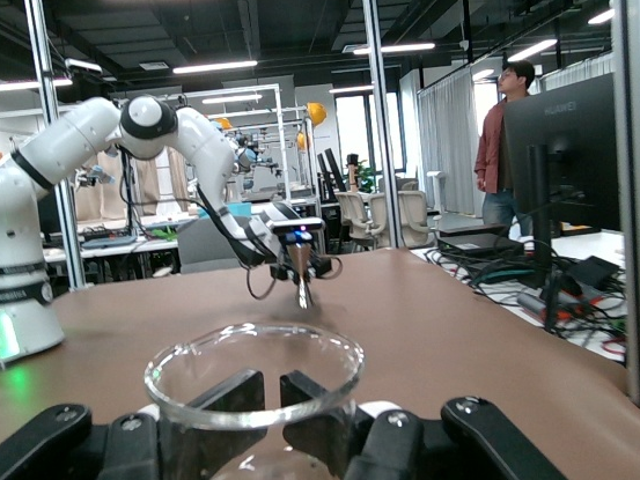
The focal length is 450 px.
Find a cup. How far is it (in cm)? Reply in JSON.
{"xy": [254, 399], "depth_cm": 13.4}
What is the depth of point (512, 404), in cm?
55.7
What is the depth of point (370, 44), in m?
1.579
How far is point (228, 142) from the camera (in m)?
1.094
